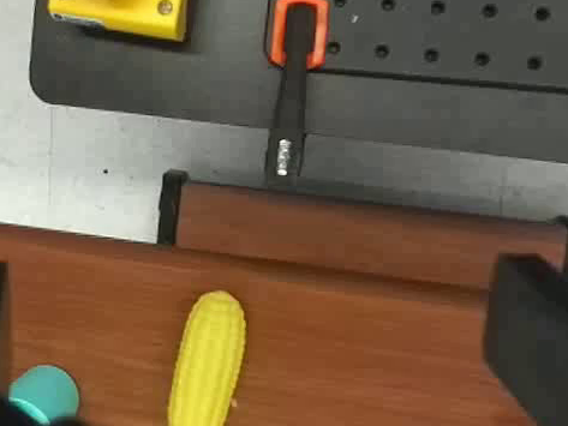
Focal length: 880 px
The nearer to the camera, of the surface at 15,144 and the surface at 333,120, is the surface at 333,120.
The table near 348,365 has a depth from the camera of 49.8 cm.
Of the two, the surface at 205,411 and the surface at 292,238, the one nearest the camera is the surface at 205,411.
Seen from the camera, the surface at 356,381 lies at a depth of 50.0 cm.
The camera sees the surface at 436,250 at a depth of 106.2 cm.
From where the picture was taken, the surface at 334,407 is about 50.2 cm away.
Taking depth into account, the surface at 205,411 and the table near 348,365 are 8.1 cm apart.
